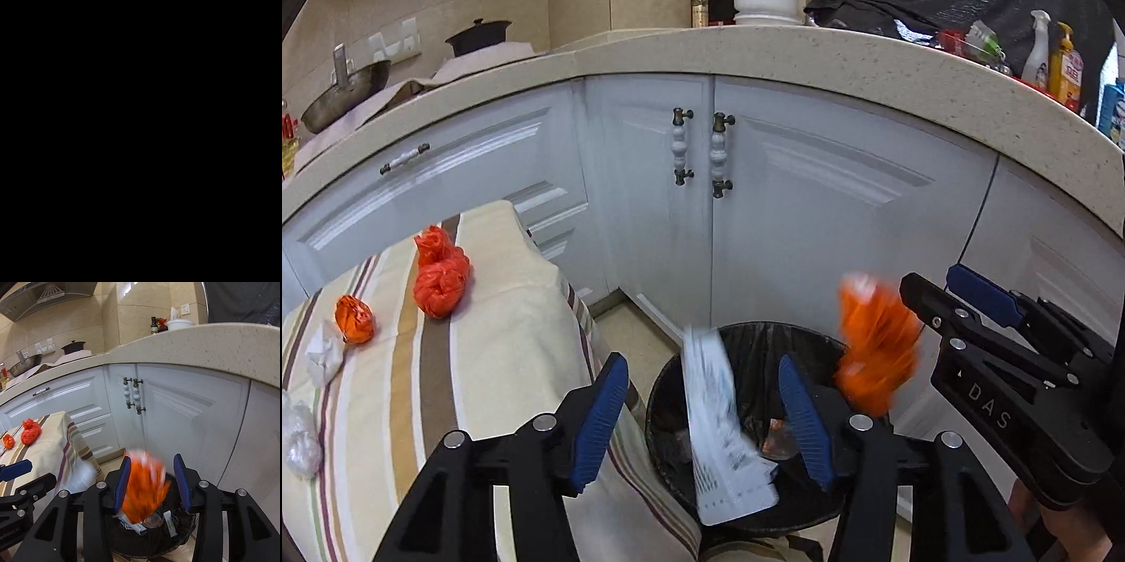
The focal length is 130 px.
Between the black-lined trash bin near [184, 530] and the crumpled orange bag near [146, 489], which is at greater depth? the black-lined trash bin
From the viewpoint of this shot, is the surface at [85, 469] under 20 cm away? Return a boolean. false
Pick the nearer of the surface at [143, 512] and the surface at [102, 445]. the surface at [143, 512]
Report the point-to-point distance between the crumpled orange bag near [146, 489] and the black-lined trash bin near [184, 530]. ~19.8 cm
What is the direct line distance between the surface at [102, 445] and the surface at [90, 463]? ~34.8 cm
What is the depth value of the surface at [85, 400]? ~74.5 cm
